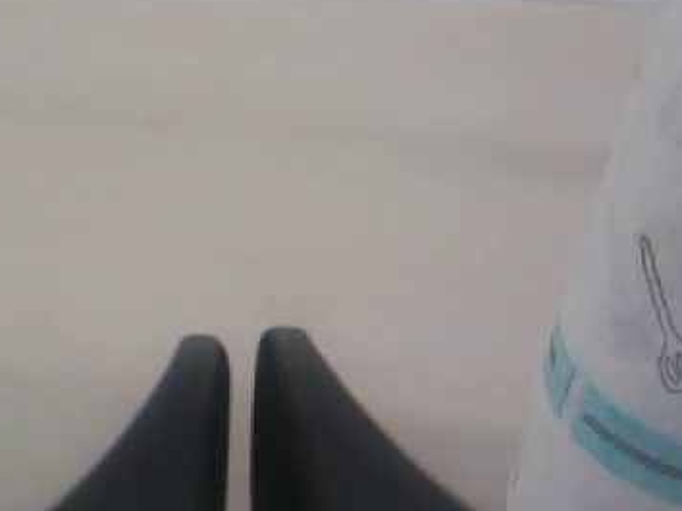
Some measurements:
From the camera's point of view, is the spot at (602, 313) more than 6.9 inches away?
yes
depth from camera for the spot at (334, 419)
A rough figure will do.
4 inches
I need the actual distance from the spot at (673, 78) to the spot at (334, 419), not the on-screen one. A rough figure will do.
6 inches
What is the distance between the camera and the spot at (673, 78)? A rough figure will do.
9 inches
I want to know how far the spot at (116, 103) is from the camera. A rough figure will do.
20 inches
Which one is deeper in the image, the spot at (58, 326) or the spot at (420, 66)?
the spot at (420, 66)
